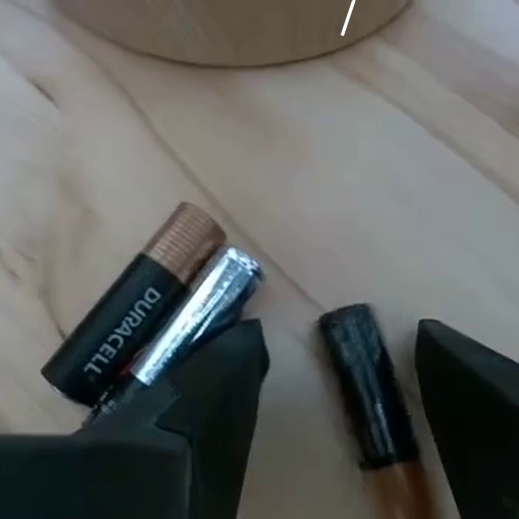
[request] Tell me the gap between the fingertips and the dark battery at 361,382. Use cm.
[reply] 1.2
